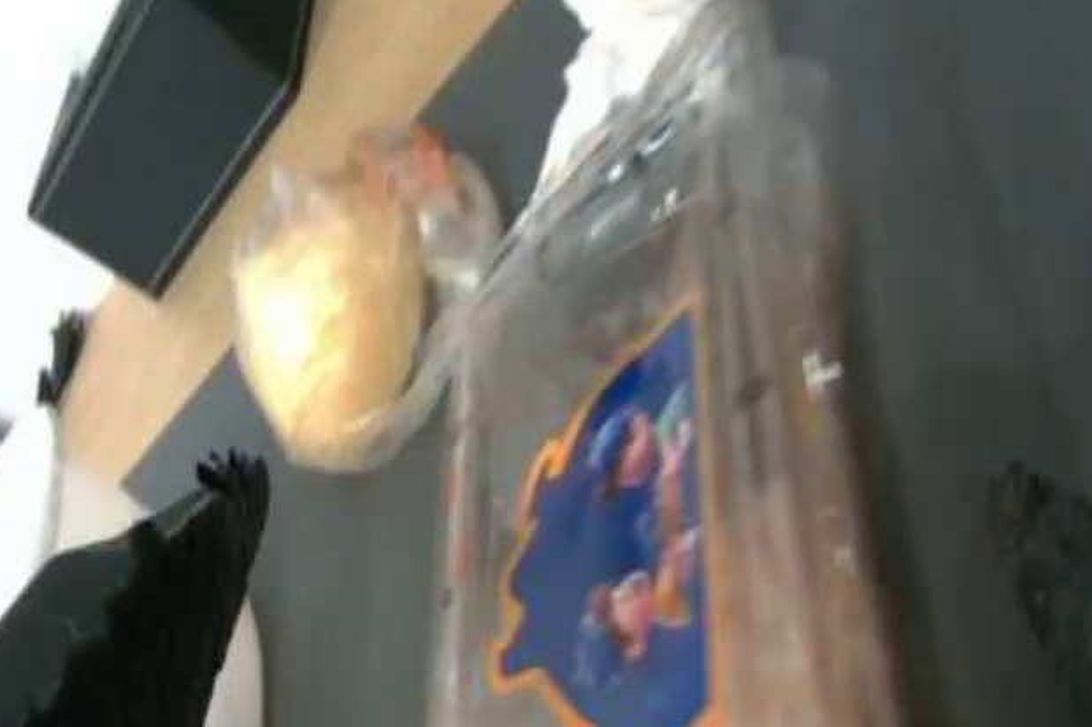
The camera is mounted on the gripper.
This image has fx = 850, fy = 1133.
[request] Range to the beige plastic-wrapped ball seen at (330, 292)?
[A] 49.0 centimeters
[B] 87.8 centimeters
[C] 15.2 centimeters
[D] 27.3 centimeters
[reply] D
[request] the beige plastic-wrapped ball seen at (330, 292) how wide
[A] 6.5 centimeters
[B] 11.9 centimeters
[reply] A
